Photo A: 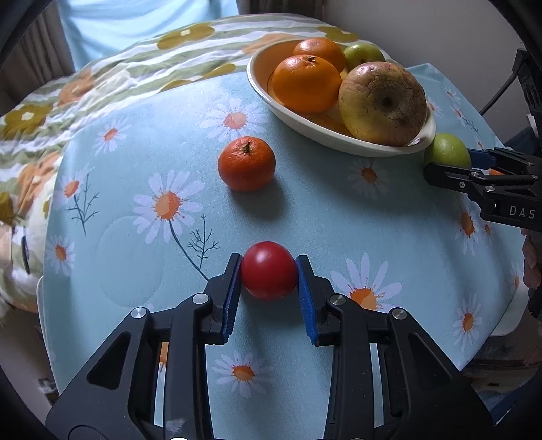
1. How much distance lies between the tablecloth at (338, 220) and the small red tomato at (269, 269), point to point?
68 millimeters.
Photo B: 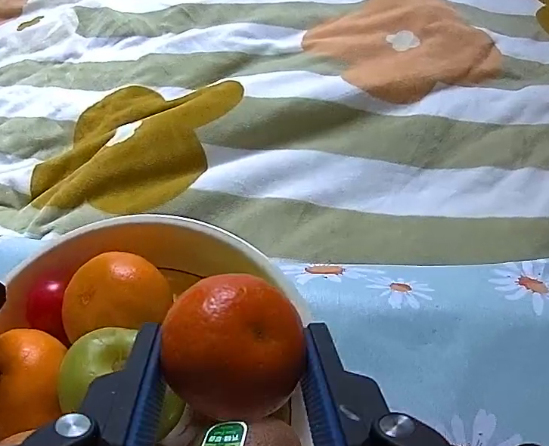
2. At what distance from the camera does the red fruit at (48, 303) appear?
225 millimeters.
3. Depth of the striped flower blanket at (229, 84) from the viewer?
587 millimeters.
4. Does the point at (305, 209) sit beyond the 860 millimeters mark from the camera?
No.
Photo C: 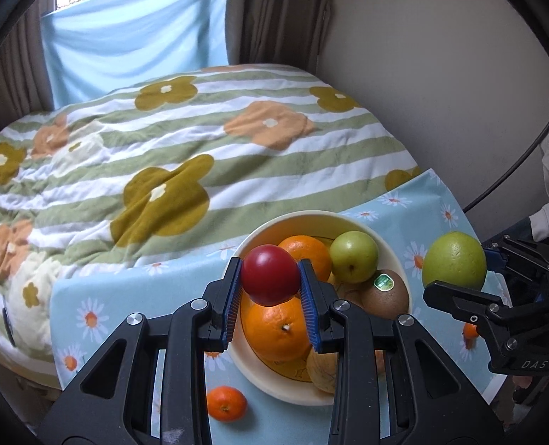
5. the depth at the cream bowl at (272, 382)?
151 millimeters.
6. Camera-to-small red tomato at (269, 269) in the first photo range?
101 millimeters.
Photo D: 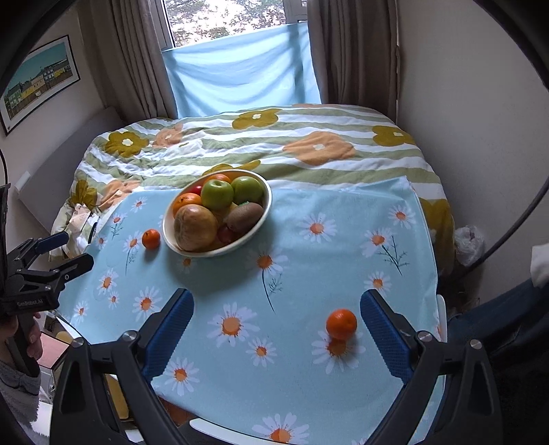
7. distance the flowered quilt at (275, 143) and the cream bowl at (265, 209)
648 millimeters.
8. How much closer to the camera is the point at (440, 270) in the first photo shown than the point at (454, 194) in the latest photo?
530 millimeters.
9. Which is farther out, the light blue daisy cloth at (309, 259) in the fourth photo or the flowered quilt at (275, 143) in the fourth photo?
The flowered quilt.
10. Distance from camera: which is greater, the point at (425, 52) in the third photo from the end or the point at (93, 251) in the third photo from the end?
The point at (425, 52) in the third photo from the end.
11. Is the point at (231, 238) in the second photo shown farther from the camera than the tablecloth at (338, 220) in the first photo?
Yes.
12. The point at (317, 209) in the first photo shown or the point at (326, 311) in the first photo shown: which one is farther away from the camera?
The point at (317, 209) in the first photo shown.
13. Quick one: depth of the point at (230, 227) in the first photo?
138 millimeters.
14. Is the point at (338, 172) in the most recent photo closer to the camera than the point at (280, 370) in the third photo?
No.
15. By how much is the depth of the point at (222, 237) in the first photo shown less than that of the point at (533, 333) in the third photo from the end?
86 millimeters.
